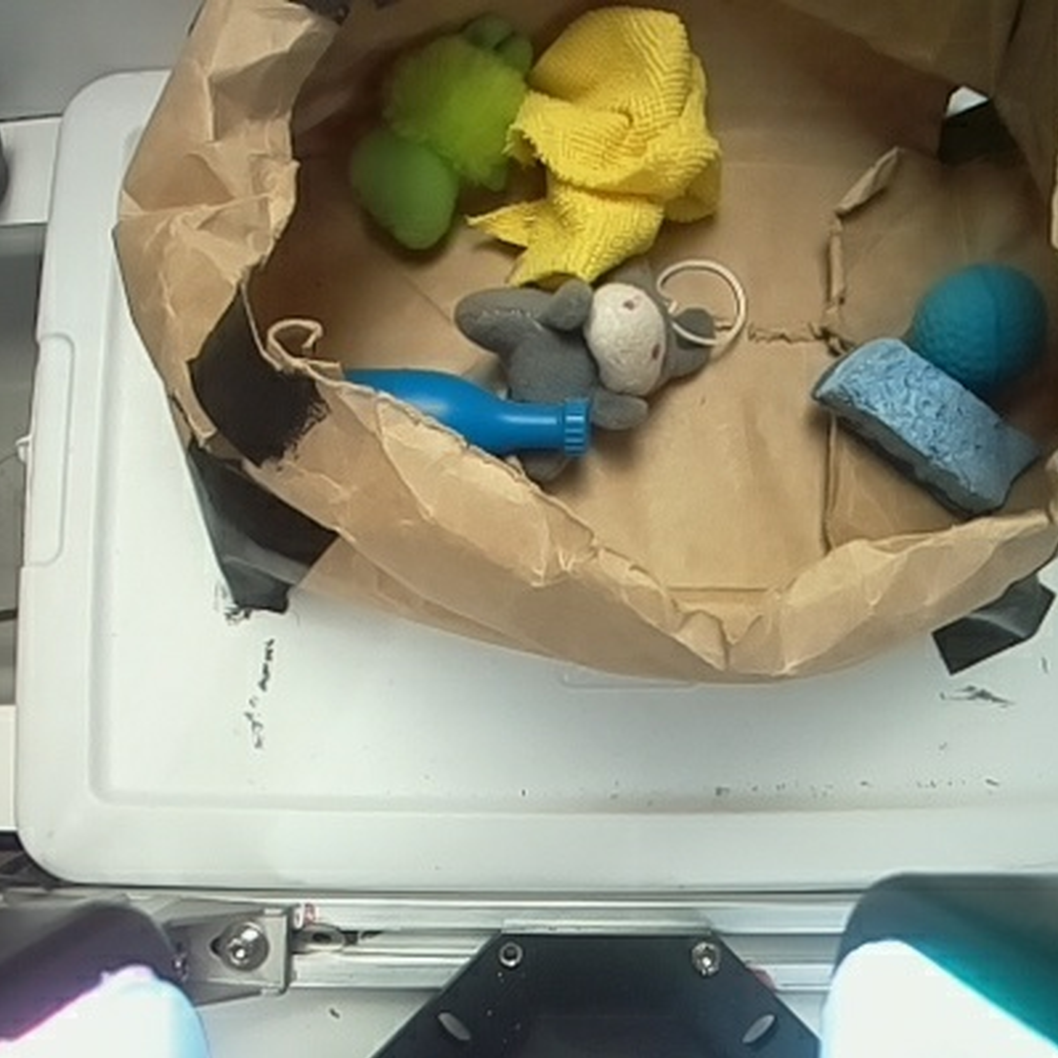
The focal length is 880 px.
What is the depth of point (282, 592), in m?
0.28
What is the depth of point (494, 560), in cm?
17.2
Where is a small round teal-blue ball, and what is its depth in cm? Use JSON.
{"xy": [979, 324], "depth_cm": 26.0}
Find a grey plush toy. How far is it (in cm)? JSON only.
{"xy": [608, 346], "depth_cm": 24.9}
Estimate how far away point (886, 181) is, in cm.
28.7
